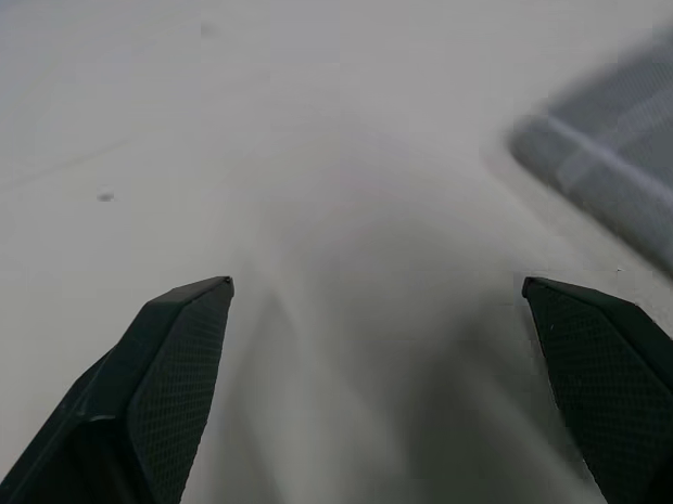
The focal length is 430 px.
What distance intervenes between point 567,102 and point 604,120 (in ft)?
0.05

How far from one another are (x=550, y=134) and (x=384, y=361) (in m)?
0.09

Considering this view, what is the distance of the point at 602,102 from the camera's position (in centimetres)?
13.0

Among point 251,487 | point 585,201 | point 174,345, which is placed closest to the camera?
point 174,345

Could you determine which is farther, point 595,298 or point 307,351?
point 307,351

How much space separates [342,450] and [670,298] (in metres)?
0.09

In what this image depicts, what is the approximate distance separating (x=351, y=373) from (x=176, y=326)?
5.1 cm

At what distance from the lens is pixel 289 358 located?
0.11 meters

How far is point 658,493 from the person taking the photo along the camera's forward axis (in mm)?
60

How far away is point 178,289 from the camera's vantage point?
91 mm

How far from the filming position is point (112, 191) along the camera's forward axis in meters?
0.17

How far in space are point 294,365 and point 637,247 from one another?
9.4 centimetres

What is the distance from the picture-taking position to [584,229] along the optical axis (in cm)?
11.6

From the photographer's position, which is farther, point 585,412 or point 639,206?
point 639,206

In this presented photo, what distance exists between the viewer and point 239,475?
9.7cm

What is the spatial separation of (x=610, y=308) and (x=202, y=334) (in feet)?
0.24

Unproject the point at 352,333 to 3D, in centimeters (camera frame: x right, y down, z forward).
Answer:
(0.4, 2.1, 11.3)

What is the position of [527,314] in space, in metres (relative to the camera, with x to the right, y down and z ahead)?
(0.047, 0.015, 0.105)

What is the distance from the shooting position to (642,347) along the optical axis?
0.07 meters

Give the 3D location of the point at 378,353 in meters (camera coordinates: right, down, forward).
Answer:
(0.010, 0.026, 0.108)

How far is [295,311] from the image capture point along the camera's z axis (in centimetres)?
12.1

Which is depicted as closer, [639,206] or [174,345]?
[174,345]

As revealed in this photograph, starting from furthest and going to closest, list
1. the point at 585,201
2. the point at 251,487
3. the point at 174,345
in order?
the point at 585,201 > the point at 251,487 > the point at 174,345
